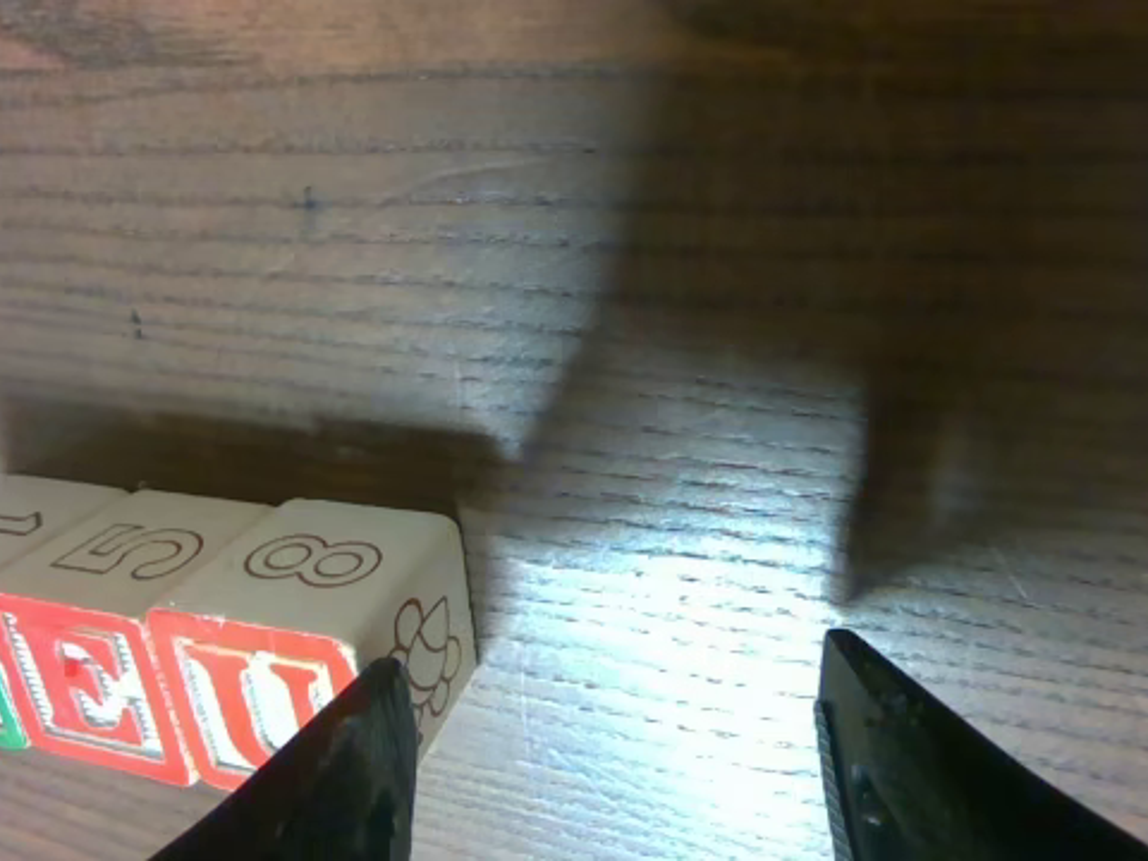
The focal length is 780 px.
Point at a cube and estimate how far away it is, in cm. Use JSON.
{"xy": [60, 606], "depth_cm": 10.2}
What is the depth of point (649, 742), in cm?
12.3
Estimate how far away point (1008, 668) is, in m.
0.10
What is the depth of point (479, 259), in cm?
9.9
